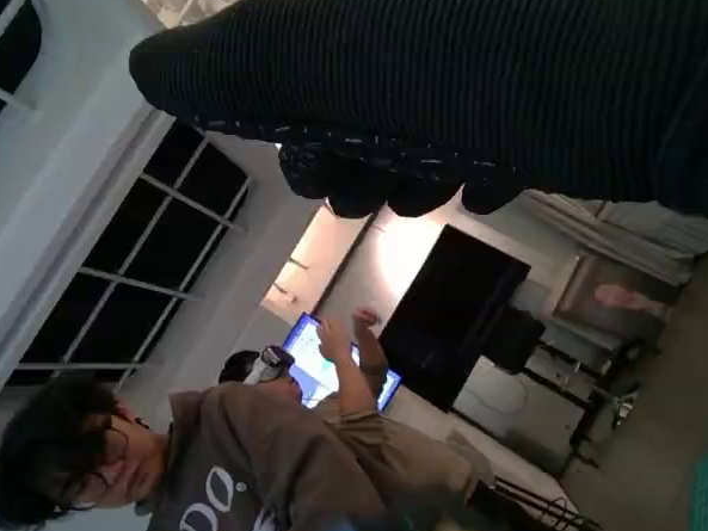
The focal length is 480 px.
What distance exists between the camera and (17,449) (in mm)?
631

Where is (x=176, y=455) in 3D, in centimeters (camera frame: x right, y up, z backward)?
(-27.6, -29.5, -74.8)

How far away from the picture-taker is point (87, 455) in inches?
25.60

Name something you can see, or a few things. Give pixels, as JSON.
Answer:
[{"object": "person", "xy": [216, 477]}]

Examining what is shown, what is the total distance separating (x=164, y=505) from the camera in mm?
743

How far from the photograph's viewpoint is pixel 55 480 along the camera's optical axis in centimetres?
63.6

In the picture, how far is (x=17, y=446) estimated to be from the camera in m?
0.631

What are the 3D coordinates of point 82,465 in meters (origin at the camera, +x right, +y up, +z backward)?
(-0.363, -0.269, -0.646)

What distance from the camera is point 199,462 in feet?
2.387

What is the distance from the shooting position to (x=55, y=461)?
633 mm

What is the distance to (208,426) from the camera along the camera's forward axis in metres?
0.737
